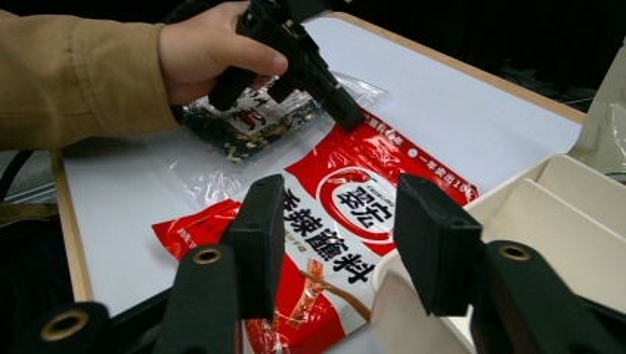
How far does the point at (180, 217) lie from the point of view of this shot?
25.4 centimetres
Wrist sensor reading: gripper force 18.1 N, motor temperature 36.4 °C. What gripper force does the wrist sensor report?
18.1 N
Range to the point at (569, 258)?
20.4 centimetres
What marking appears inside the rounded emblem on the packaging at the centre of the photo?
Dark Chinese characters are printed on a white background inside the emblem.
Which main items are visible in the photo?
Packets, a tray, grippers, a hand, a table
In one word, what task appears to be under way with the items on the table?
Packing
